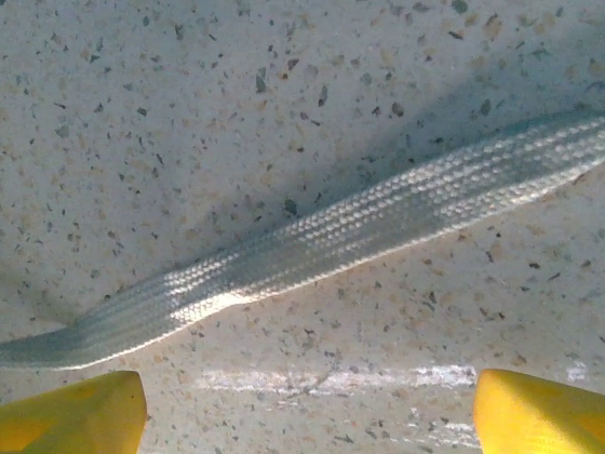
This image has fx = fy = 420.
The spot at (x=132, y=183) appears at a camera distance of 12.0cm.
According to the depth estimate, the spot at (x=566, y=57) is 8.8cm from the camera.
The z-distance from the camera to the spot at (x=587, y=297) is 9.6cm.
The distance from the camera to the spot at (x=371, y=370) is 11.3cm.
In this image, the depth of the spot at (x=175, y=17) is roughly 10.8cm.
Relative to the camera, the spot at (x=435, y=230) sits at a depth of 10.2cm.
